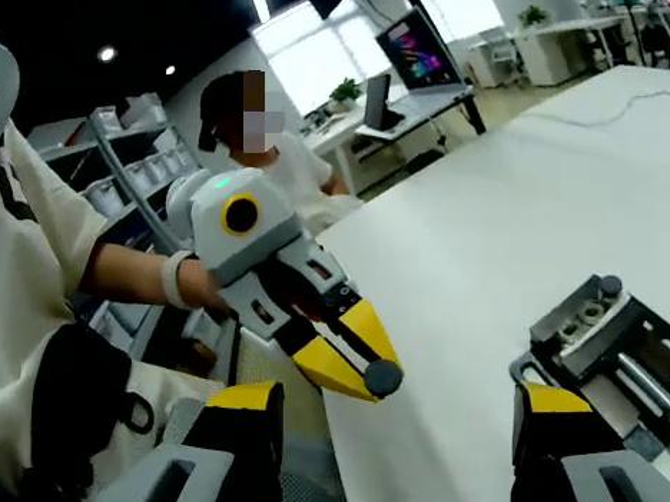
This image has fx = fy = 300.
| range delta the computer monitor seen at (x=418, y=50) minus point (x=417, y=415) (inches) | 17 |
| depth margin point (x=202, y=86) over point (x=584, y=349) (inches) | 143 |
| closer to viewer point (x=388, y=409) vs point (x=491, y=202) | point (x=388, y=409) |
| farther from camera (point (x=424, y=142) vs point (x=445, y=16)) | point (x=445, y=16) |
